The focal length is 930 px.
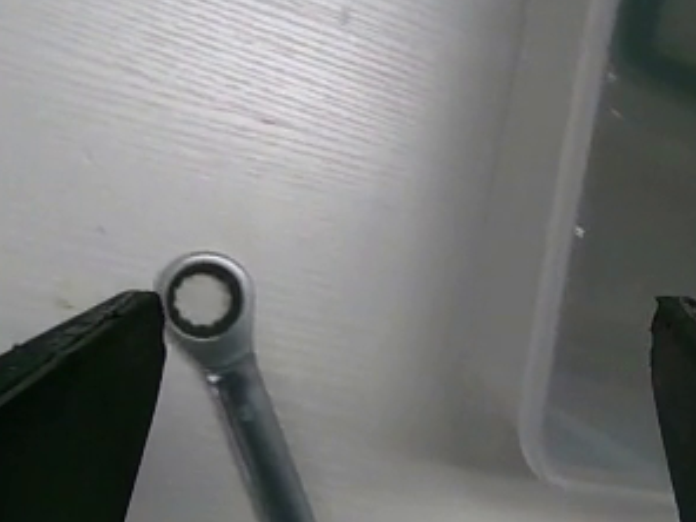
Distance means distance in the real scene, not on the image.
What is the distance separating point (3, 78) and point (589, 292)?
247 mm

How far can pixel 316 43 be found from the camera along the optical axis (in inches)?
14.35

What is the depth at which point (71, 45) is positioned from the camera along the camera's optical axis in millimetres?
348

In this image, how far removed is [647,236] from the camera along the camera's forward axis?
0.397 metres

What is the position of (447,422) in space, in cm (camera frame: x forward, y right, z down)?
(38.5, 4.2, 6.6)

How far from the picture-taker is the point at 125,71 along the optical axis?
35.2 centimetres

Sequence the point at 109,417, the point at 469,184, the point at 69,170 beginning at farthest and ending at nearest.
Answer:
the point at 469,184, the point at 69,170, the point at 109,417

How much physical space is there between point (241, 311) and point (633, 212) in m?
0.174

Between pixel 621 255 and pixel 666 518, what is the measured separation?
0.121 m

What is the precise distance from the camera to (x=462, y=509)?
1.274ft

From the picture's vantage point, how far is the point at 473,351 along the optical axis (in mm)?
385

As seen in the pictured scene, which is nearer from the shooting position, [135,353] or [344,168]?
[135,353]

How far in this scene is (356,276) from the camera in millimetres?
374

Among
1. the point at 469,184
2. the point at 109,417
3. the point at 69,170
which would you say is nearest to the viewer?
the point at 109,417

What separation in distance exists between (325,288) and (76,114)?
0.115m

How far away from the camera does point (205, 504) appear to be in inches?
14.47

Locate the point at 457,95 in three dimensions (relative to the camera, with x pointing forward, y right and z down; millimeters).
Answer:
(377, 45, -68)

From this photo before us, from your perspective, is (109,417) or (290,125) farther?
(290,125)

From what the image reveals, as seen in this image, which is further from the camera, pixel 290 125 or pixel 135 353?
pixel 290 125

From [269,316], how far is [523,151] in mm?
125

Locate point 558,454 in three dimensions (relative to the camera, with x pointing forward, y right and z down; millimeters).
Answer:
(395, 91, 83)

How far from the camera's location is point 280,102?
1.194 ft

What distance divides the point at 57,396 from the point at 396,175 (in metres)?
0.269
